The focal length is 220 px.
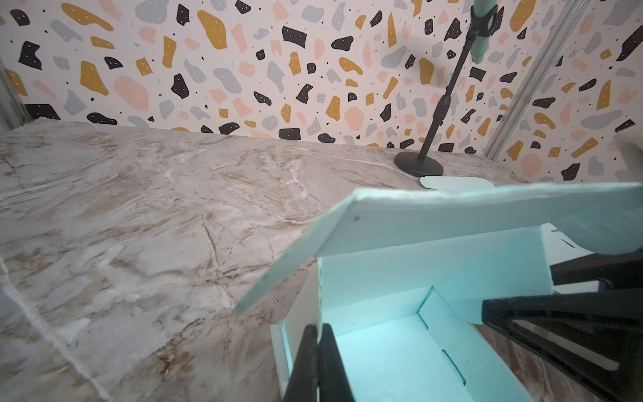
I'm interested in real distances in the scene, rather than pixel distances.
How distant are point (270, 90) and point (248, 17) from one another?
12.6cm

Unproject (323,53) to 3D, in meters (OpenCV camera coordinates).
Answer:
(0.013, -0.332, 0.508)

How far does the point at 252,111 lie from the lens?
1.761ft

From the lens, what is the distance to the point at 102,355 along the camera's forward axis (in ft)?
0.537

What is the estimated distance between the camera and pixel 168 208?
0.970 ft

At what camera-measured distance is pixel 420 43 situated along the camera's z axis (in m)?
0.543

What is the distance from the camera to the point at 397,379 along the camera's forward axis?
183mm

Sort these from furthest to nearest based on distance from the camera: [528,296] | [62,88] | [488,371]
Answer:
[62,88]
[488,371]
[528,296]

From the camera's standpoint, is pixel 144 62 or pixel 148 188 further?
pixel 144 62

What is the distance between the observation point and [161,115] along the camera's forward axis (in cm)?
49.7

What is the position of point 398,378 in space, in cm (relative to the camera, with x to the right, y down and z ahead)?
(6.6, 12.8, 18.4)

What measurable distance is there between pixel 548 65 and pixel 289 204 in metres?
0.809

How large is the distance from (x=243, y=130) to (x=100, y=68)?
0.272 meters

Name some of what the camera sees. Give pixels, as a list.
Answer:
- lid (452, 216)

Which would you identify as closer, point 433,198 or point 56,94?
point 433,198

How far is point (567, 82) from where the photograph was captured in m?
0.589

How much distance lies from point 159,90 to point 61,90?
16.8cm

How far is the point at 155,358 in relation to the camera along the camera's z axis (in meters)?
0.167
